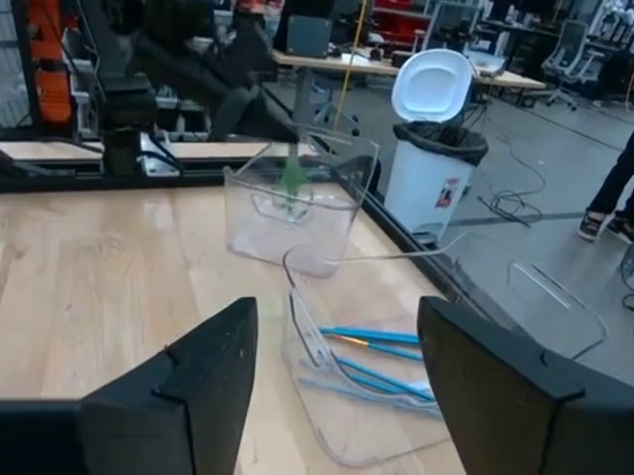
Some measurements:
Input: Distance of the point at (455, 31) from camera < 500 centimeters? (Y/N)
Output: Y
